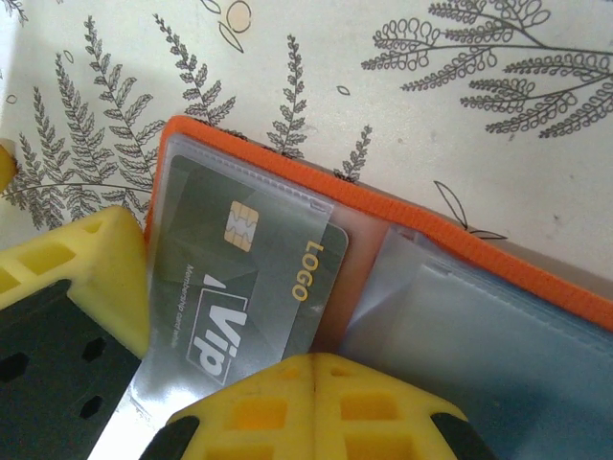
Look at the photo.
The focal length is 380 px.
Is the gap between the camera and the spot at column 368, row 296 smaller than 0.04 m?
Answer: No.
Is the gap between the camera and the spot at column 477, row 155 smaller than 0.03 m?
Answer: No.
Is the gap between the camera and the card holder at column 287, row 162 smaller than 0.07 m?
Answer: No.
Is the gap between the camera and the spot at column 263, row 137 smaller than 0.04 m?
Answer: No.
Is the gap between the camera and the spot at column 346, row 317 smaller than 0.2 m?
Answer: Yes.
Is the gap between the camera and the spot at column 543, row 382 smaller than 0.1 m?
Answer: Yes.
